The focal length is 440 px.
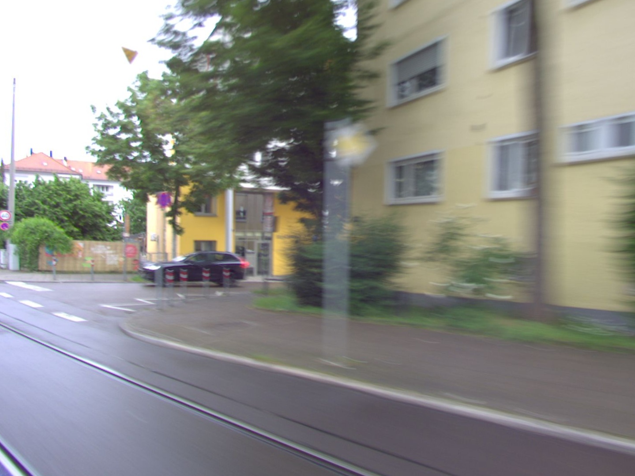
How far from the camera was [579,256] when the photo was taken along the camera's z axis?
26.5 ft

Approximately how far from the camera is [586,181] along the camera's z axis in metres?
8.00

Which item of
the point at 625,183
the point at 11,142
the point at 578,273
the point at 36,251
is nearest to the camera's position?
the point at 625,183

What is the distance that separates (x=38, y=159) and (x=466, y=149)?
84745 millimetres

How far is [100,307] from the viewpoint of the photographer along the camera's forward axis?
506 inches

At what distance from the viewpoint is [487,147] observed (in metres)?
10.1

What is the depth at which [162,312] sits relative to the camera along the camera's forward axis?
38.9ft

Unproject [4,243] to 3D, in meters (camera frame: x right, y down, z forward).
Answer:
(-19.36, 0.35, 28.14)

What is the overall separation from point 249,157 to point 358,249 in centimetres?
743

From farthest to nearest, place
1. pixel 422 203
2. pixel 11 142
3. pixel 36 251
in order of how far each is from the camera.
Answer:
pixel 11 142 → pixel 36 251 → pixel 422 203

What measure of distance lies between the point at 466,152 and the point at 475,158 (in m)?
0.31

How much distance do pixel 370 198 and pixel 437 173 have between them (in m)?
2.62

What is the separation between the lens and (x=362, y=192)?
47.8 ft

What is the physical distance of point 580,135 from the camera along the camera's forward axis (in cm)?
820

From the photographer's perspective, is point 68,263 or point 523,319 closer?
point 523,319

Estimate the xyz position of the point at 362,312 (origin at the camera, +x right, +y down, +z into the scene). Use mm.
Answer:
(910, 1451, 8780)

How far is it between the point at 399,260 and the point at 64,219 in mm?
26704

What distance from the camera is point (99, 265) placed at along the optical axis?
24754 millimetres

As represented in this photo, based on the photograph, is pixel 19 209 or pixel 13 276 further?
pixel 19 209

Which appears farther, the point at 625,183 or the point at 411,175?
the point at 411,175

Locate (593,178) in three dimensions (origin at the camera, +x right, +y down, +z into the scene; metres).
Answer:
(5.11, -1.08, 7.94)

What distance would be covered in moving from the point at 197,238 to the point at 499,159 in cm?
2309

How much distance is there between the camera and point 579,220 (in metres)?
8.08
